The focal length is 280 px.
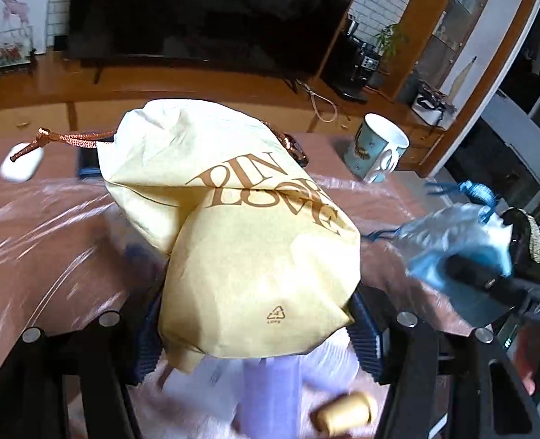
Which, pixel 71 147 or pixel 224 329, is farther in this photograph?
pixel 71 147

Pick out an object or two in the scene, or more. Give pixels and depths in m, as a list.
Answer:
- cream-yellow fabric drawstring bag (241, 227): 0.088 m
- round wooden tabletop (18, 245): 0.184 m
- lilac cylinder (270, 399): 0.158 m

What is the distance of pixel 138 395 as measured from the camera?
164 mm

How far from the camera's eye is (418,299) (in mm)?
313

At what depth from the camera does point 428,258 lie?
0.644 feet

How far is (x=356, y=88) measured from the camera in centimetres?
150.1

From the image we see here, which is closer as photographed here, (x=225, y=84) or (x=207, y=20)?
(x=207, y=20)

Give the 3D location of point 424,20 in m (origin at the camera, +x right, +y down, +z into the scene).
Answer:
(1.118, -1.362, 1.406)

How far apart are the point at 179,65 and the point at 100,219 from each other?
114.7 centimetres

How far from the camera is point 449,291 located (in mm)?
196

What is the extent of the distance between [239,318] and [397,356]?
0.048 m

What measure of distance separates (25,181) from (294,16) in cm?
125.0

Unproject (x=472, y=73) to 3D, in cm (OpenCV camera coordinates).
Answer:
(167.7, -112.9, 163.8)

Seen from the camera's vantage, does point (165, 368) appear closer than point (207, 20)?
Yes

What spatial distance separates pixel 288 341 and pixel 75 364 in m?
0.065

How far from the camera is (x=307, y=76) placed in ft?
4.422

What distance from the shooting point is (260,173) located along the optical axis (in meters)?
0.101

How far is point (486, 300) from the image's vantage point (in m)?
0.166
